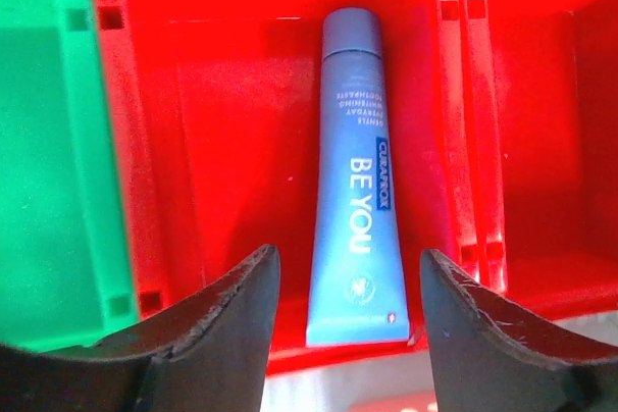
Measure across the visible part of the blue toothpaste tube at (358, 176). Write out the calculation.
True span ~ 14.7 cm
Opposite edges: (358, 8), (358, 343)
Span in the image = 343 - 8 = 335 px
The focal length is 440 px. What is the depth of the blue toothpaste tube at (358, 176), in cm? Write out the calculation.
Distance from the camera = focal length * true span / span in the image = 440 * 14.7 / 335 = 19.3 cm
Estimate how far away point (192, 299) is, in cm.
9.7
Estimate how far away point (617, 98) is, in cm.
22.8
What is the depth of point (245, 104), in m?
0.21
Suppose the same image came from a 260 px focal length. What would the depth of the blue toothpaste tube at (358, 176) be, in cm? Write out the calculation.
Distance from the camera = focal length * true span / span in the image = 260 * 14.7 / 335 = 11.4 cm
